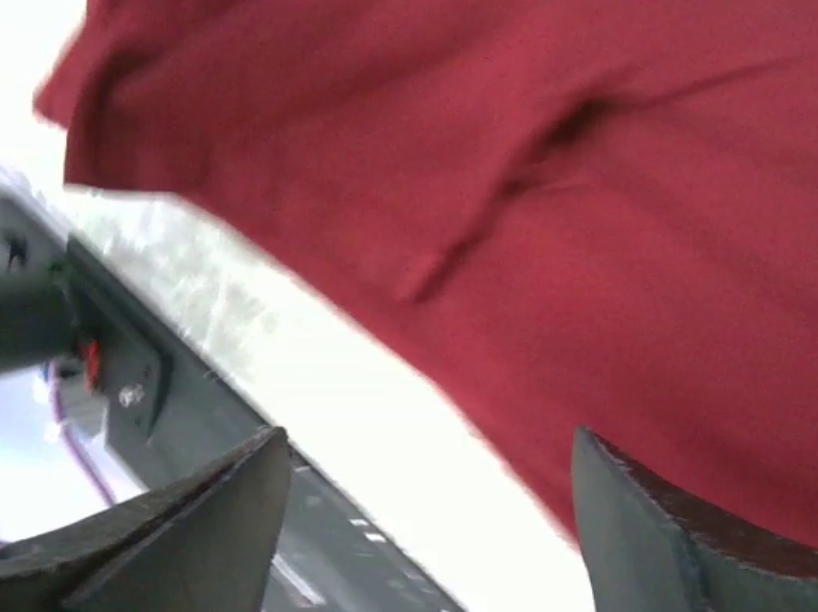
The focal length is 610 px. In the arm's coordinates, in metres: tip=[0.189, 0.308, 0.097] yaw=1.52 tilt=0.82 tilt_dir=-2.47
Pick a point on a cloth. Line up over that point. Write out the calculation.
Cloth: pixel (639, 223)
Where the gripper would land: (558, 373)
Gap right in the picture ≈ 0.022 m
Gap up in the picture ≈ 0.050 m
Picture right, in the arm's axes = (cos(yaw), sin(yaw)) = (cos(1.52), sin(1.52)) = (0.051, 0.999)
Picture up, in the arm's axes = (-sin(yaw), cos(yaw)) = (-0.999, 0.051)
Move = gap right × picture right + gap up × picture up = 0.022 × (0.051, 0.999) + 0.050 × (-0.999, 0.051) = (-0.049, 0.025) m
New position = tip + move = (0.189, 0.308) + (-0.049, 0.025) = (0.140, 0.333) m
Length of the move = √((-0.049)² + 0.025²) = 0.055 m
Lined up before moving (within 0.02 m)? 0.055 ≥ 0.02, so no
